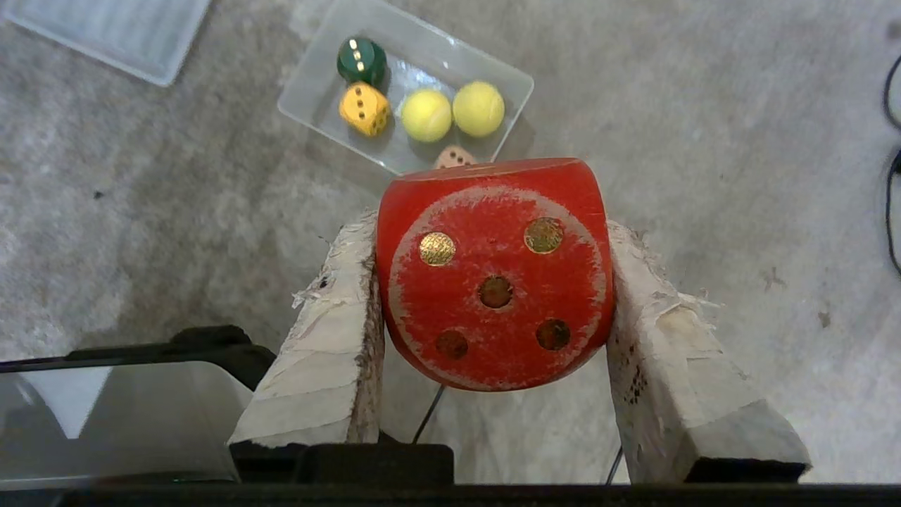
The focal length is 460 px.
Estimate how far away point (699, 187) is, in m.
0.59
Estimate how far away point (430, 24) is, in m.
0.58
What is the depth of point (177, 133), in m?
0.63
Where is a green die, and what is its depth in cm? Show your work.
Pixel: (361, 53)
Endpoints: (338, 56), (386, 65)
Apparent size = sqrt((386 - 338)**2 + (65 - 56)**2) = 49 px
Physical size ~ 6.1 cm
Distance from the camera = focal length * physical size / apparent size = 460 * 6.1 / 49 = 57.3 cm
